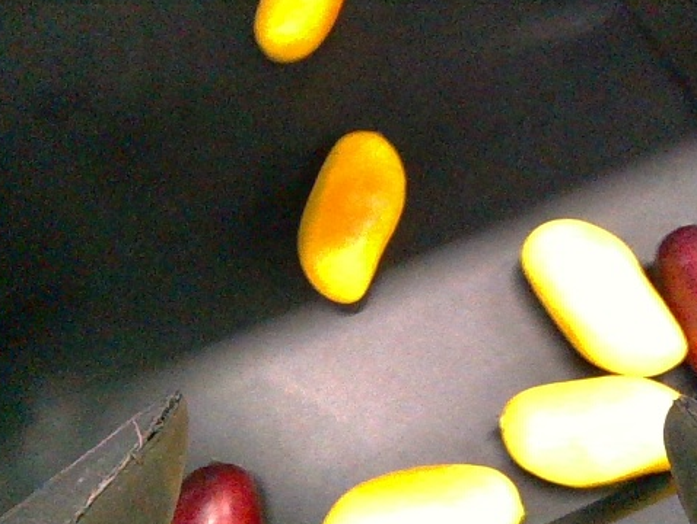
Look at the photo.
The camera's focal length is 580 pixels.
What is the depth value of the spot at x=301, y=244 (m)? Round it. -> 0.38
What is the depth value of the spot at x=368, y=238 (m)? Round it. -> 0.37
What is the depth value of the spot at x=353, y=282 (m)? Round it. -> 0.36
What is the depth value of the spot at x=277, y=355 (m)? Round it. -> 0.37
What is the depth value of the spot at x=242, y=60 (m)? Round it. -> 0.48
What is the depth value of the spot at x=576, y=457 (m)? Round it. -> 0.29
